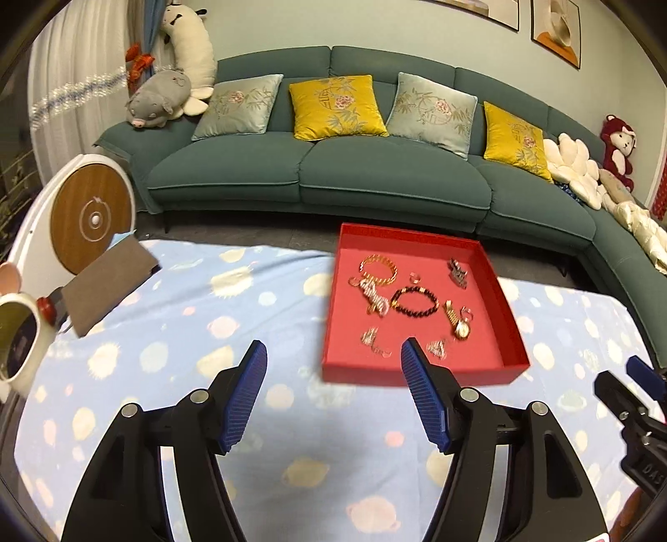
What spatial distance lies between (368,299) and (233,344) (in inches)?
7.24

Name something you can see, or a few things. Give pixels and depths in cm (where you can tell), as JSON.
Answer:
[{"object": "wooden disc", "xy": [94, 217]}, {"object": "white mug", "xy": [21, 338]}, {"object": "red tray", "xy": [367, 375], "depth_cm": 23.6}]

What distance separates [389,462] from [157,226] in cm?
146.3

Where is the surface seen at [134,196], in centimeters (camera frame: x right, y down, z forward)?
(-89.4, -37.3, 84.7)

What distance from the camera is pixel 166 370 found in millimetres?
248

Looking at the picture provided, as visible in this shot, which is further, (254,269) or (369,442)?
(254,269)

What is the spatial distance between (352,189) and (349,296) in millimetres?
564

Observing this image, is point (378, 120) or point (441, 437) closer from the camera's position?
point (441, 437)

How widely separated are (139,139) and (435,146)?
134.1cm

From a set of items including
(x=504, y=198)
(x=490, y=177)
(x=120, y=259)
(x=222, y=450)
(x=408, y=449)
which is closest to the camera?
(x=222, y=450)

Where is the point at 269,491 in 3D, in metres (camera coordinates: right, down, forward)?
(-0.060, 0.192, 0.171)

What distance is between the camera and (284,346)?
291mm

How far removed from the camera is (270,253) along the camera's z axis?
15.88 inches

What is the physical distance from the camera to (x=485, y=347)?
29.5 centimetres

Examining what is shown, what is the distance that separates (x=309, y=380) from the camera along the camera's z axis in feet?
0.86

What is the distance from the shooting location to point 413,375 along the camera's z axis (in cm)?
9.6

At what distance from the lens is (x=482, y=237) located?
0.98 meters

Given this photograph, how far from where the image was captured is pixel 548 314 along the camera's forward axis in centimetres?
33.4
